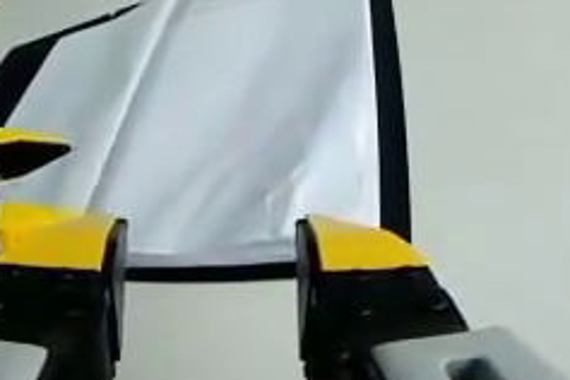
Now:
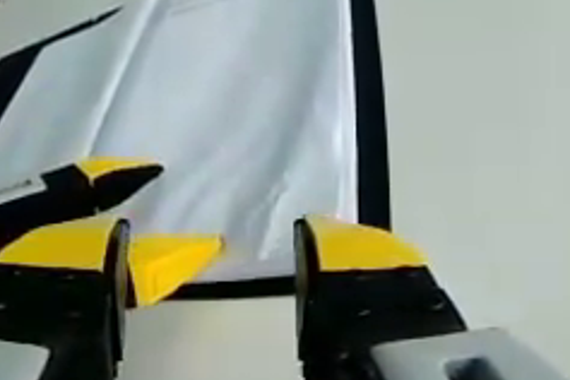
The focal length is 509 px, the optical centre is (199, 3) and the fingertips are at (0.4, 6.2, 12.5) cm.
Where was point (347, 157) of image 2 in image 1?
[369, 152]
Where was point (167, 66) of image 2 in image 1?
[188, 63]
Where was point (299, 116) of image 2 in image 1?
[318, 114]
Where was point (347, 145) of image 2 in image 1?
[369, 141]
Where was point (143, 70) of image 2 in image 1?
[164, 66]
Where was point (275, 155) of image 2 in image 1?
[294, 148]
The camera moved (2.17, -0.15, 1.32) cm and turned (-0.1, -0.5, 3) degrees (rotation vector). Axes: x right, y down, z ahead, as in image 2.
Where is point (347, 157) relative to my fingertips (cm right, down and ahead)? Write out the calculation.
Match in image 1: (369, 152)
Lens distortion: too large to triangulate
Depth by eye ~ 22.5 cm
Right of the camera ~ 7.0 cm
Down from the camera ~ 7.3 cm
From the fingertips = (right, down, depth) - fingertips = (7.0, 7.3, 22.5) - (0.4, 6.2, 12.5) = (6.6, 1.1, 10.0) cm
If I closed now, would that point be between the fingertips? no
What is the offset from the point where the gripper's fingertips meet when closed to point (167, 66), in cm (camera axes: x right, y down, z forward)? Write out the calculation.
Match in image 1: (188, 63)
Lens distortion: small
Without the rotation = (188, 63) rotated by (0.1, 0.5, -3) degrees = (196, 62)
Disparity in x = 196 - 167 = 29 px
Pixels from centre = 196 - 199 = -3 px
Depth = (focal length * move right - pixels from centre * move ahead) / disparity = (509 * 2.17 - (-3) * 1.32) / 29 = (1104.53 - (-3.96)) / 29 = 1108.49 / 29 = 38.2 cm
Right of the camera = (x - centre x) * depth / focal length = (167 - 199) * 38.2 / 509 = -2.4 cm
Down from the camera = (y - centre y) * depth / focal length = (66 - 3) * 38.2 / 509 = 4.7 cm
From the fingertips = (right, down, depth) - fingertips = (-2.4, 4.7, 38.2) - (0.4, 6.2, 12.5) = (-2.8, -1.5, 25.7) cm
If I closed now, would that point be between the fingertips? no
